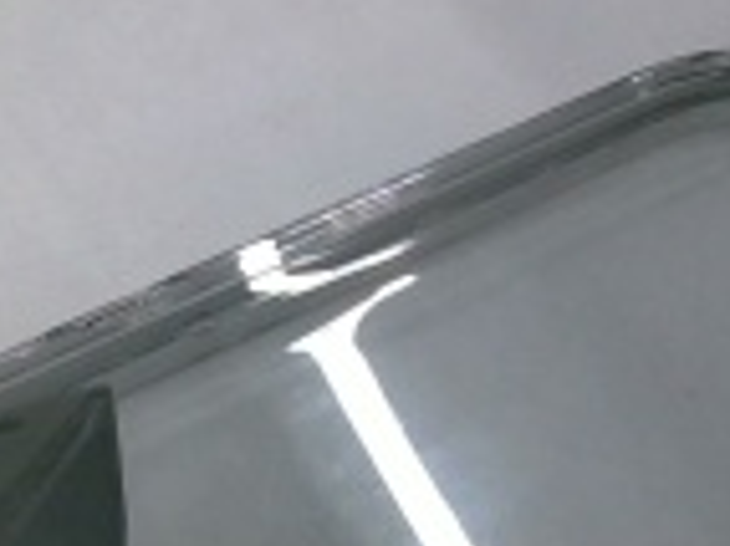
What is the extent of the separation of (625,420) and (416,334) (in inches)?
0.96

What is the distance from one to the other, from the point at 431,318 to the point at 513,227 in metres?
0.02

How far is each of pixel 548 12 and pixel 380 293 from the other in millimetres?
51

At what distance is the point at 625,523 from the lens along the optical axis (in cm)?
10.8

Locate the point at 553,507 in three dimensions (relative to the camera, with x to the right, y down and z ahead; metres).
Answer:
(0.019, 0.024, 0.109)

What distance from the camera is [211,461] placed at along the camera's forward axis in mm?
114

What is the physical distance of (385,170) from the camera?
137mm

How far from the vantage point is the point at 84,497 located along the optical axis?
0.08 meters

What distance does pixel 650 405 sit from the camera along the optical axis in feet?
0.38

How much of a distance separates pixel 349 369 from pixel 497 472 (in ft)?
0.06

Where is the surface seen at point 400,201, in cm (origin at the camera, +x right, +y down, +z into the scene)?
(0.5, -0.8, 13.4)

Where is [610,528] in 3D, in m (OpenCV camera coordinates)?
(0.025, 0.025, 0.107)

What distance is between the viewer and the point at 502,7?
153 millimetres

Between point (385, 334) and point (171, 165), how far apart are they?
0.04m

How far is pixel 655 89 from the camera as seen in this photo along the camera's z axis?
0.14 metres

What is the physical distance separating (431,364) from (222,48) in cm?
5.7

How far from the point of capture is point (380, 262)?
12.7cm

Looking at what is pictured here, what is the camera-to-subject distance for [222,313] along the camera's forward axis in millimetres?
125
